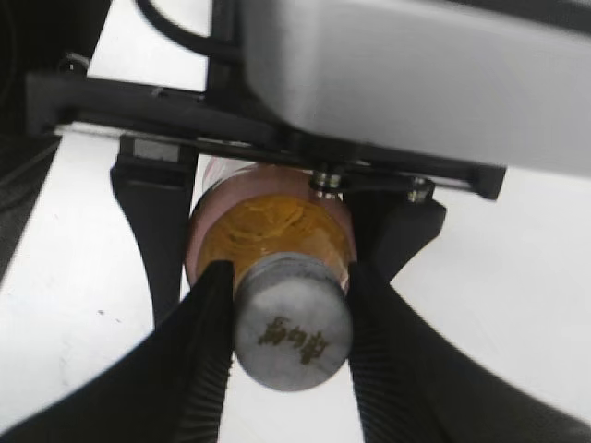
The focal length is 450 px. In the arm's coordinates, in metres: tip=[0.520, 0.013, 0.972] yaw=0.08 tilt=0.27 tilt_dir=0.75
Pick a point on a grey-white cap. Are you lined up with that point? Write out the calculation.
Grey-white cap: pixel (292, 317)
Where the gripper would land: (293, 299)
Error right in the image ~ -0.005 m
Error up in the image ~ 0.005 m (as if seen from straight overhead; perspective puts the point's pixel below the landing spot)
Image right, in the arm's axes = (cos(yaw), sin(yaw)) = (cos(0.08), sin(0.08)) = (0.997, 0.080)
Image up, in the arm's axes = (-sin(yaw), cos(yaw)) = (-0.080, 0.997)
Move = error right * image right + error up * image up = -0.005 * (0.997, 0.080) + 0.005 * (-0.080, 0.997) = (-0.005, 0.005) m
New position = tip + move = (0.520, 0.013) + (-0.005, 0.005) = (0.515, 0.018) m
Length of the move = sqrt((-0.005)**2 + 0.005**2) = 0.007 m
Lined up (within 0.02 m)? 0.007 < 0.02, so yes
